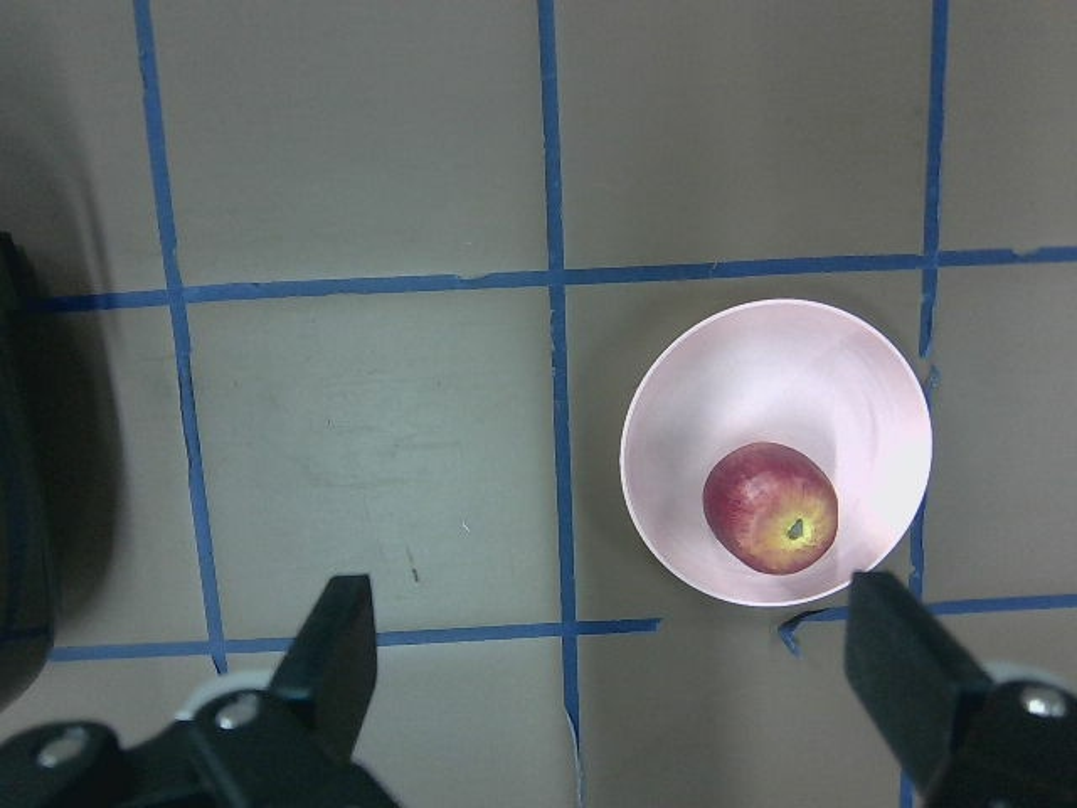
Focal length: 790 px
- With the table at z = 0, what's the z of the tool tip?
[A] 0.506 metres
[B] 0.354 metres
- B
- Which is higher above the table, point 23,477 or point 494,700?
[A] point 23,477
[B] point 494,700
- A
